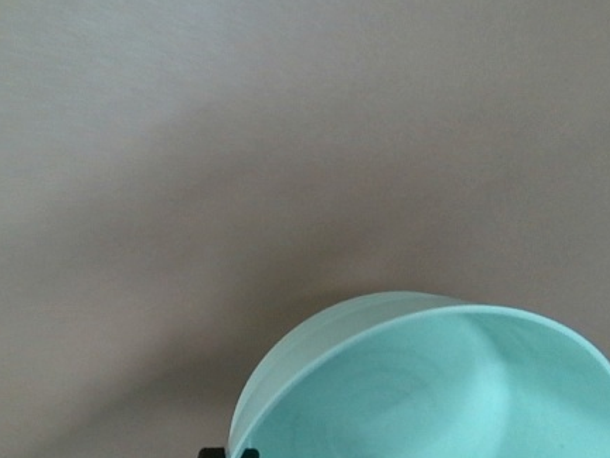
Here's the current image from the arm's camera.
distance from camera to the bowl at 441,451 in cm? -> 20.8 cm
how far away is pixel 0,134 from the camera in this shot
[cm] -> 18.2 cm
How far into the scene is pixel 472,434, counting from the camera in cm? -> 20.6 cm
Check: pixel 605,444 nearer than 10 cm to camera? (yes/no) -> no
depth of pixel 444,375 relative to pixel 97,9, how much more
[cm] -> 2.9 cm
